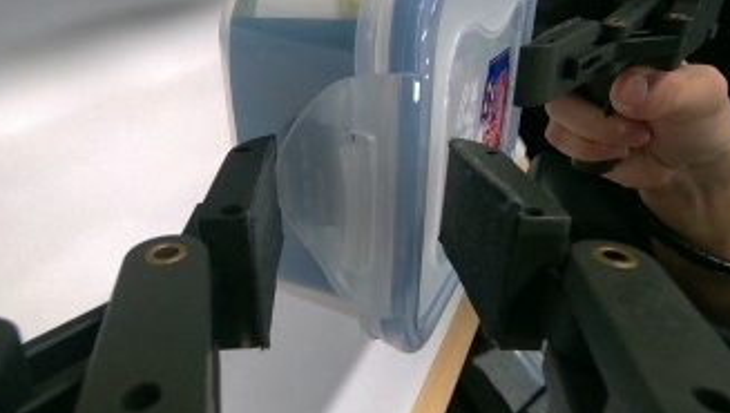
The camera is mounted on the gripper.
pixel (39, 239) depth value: 6.0 in
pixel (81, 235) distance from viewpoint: 6.4 in
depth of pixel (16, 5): 7.2 in
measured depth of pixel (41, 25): 7.3 in
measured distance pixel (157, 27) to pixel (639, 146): 9.9 in
